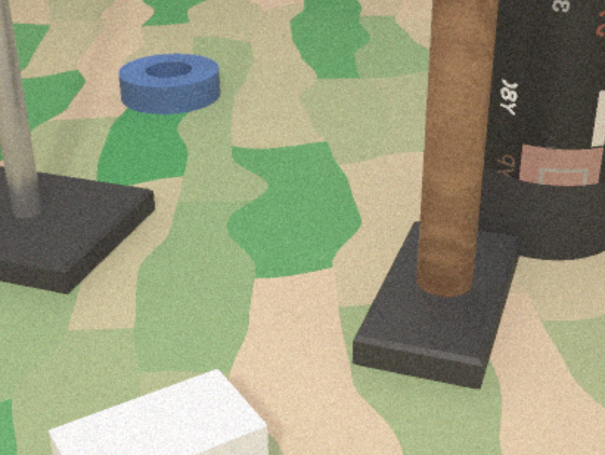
(1) Is the spot at column 599, row 451 further away from the camera than the spot at column 385, row 48?
Solution: Nope.
(2) Judging from the image, how far is the spot at column 101, row 442 from the spot at column 444, row 293 (cm)? No need to be exact. Don't use digits.
Solution: Seventeen centimetres.
(3) How far away from the viewer does the spot at column 515, row 281 sit (cm)? No need to be exact. Don't use digits.
Solution: Forty-four centimetres.
(4) Tell me which of the spot at column 101, row 442 and the spot at column 315, row 275 is more distant from the lens.
Solution: The spot at column 315, row 275.
